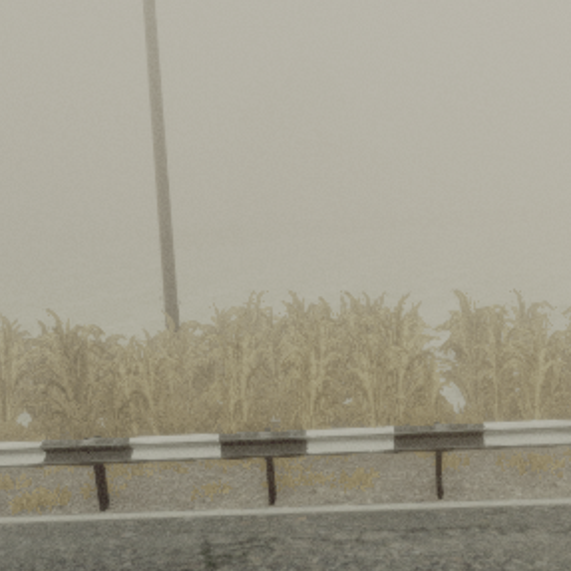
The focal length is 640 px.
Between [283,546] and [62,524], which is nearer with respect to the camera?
[283,546]

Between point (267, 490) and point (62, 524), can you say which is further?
point (267, 490)

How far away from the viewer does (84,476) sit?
9.09 meters

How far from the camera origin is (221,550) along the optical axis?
6326 millimetres

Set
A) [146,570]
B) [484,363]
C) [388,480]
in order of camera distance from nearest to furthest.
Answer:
[146,570]
[388,480]
[484,363]

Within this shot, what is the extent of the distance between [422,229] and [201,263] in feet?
96.3

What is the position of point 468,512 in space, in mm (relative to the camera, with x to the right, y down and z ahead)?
(1985, 2456, 6562)

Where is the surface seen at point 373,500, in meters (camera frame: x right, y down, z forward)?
(1.06, 2.56, 7.36)

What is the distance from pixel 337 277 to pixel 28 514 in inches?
1084

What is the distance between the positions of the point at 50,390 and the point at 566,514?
8318mm

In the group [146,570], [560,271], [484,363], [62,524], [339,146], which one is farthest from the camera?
[339,146]

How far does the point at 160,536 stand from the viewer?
6794 millimetres

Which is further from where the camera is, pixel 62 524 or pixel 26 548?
pixel 62 524

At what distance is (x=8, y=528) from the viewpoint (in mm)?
7414

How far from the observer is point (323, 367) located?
31.4ft

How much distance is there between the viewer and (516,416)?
941 centimetres
